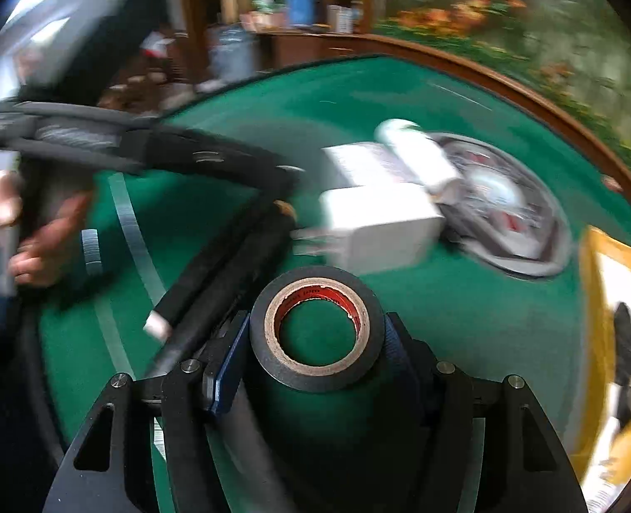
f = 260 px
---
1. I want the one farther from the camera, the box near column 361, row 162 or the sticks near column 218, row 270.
the box
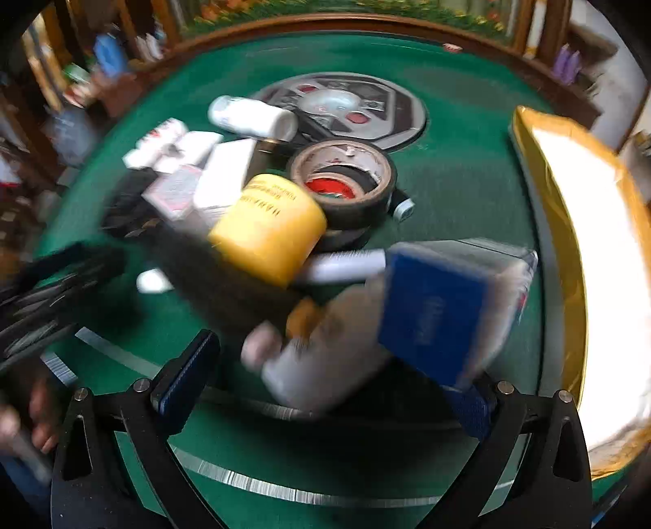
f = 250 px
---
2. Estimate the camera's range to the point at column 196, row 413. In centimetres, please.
11.0 centimetres
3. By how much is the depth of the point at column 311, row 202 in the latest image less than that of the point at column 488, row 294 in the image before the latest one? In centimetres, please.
3.9 centimetres
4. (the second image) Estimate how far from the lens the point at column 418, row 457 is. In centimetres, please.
9.4 centimetres
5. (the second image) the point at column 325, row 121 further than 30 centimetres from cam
nope
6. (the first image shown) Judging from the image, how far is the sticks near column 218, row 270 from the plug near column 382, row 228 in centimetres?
8.6 centimetres
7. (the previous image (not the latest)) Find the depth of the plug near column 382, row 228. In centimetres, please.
12.2 centimetres
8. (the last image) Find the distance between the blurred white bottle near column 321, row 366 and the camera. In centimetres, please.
9.4 centimetres
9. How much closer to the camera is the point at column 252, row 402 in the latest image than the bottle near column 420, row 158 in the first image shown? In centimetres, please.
6.5 centimetres
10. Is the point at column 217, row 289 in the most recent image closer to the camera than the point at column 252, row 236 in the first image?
yep
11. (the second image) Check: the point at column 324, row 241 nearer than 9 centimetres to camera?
nope
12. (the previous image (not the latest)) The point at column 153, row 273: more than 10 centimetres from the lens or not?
yep
